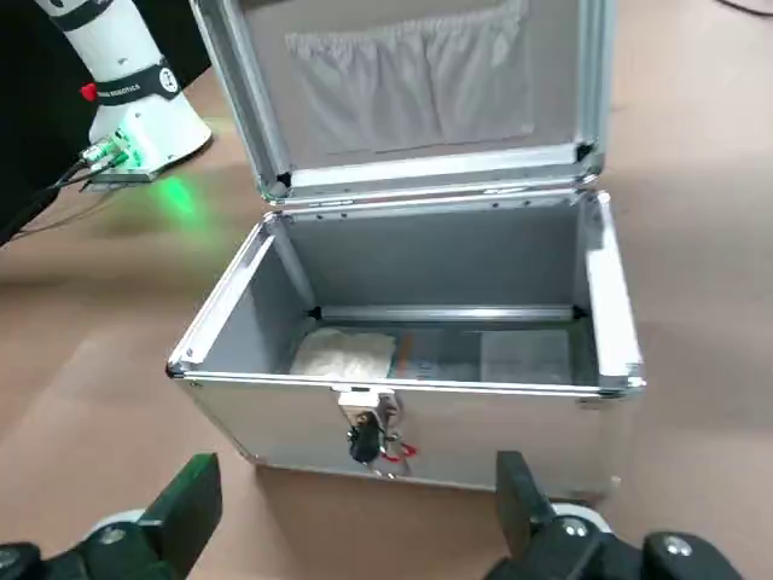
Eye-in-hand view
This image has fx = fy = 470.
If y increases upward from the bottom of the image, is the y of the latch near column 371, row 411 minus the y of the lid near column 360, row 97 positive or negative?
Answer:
Negative.
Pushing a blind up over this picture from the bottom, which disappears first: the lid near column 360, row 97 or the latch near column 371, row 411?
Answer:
The latch.
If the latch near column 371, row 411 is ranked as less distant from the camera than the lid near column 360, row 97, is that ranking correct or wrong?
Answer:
Correct.
